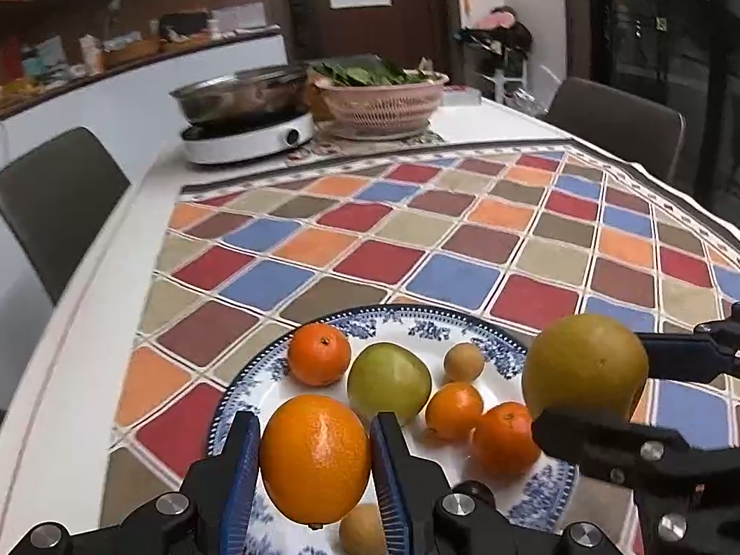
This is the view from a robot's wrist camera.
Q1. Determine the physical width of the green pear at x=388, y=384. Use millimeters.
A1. 45 mm

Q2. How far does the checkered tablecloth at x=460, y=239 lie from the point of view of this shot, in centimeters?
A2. 41.5 cm

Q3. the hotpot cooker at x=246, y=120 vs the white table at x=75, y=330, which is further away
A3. the hotpot cooker

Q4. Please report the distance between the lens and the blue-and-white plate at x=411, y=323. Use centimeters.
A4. 30.9 cm

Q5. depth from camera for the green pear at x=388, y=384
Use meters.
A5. 0.226 m

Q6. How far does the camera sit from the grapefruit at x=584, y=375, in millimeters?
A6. 116 mm

